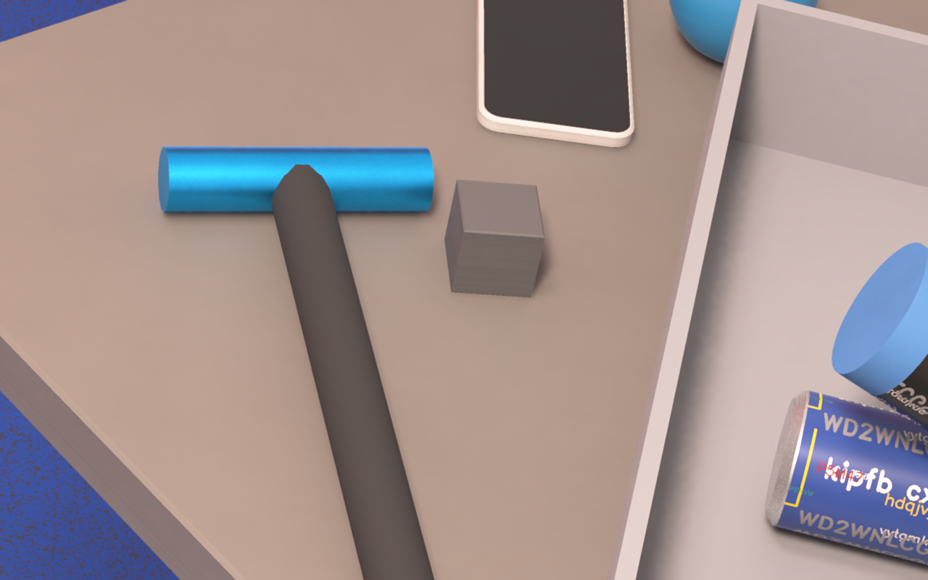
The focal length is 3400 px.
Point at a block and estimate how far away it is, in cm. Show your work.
Position in the image: (494, 238)
Endpoints: (490, 294), (498, 182)
Apparent size = sqrt((498 - 490)**2 + (294 - 182)**2) = 112 px
Physical size ~ 4.6 cm
Depth = focal length * physical size / apparent size = 3400 * 4.6 / 112 = 139.6 cm
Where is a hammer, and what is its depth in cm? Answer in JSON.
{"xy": [328, 307], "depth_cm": 132.3}
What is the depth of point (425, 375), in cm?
133.9
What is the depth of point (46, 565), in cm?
243.5
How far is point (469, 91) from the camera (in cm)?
148.6
